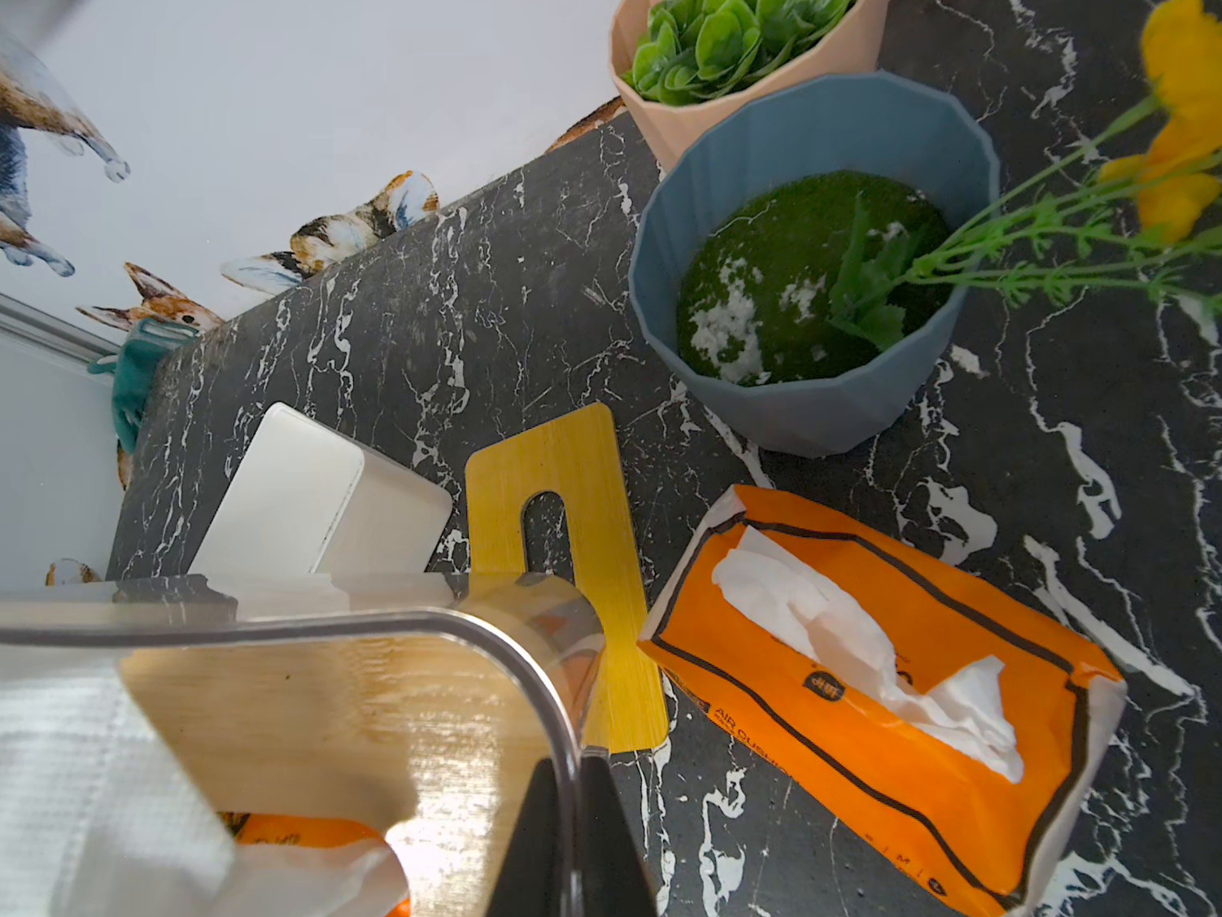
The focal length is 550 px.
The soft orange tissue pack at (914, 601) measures 4 in across.
